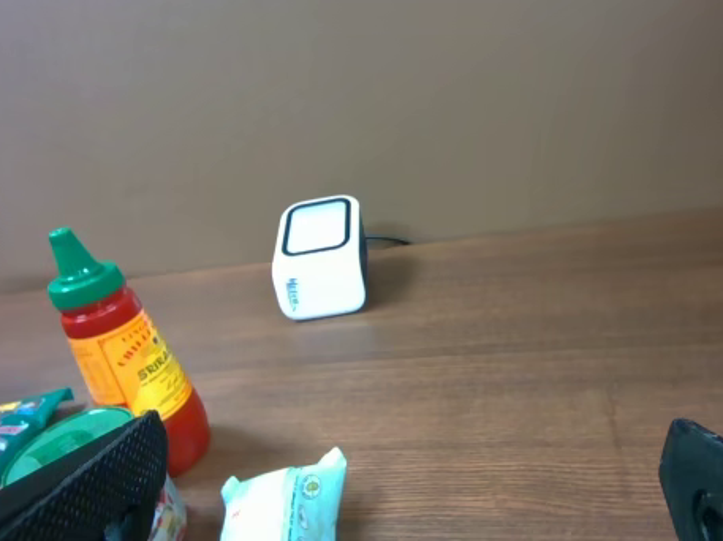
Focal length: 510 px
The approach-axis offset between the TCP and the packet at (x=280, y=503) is 11.9 cm.
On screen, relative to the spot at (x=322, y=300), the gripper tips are lower.
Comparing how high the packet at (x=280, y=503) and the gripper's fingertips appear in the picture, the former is lower.
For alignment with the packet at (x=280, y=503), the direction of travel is left.
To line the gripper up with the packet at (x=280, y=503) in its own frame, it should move 7.1 cm to the left and 16.1 cm down.
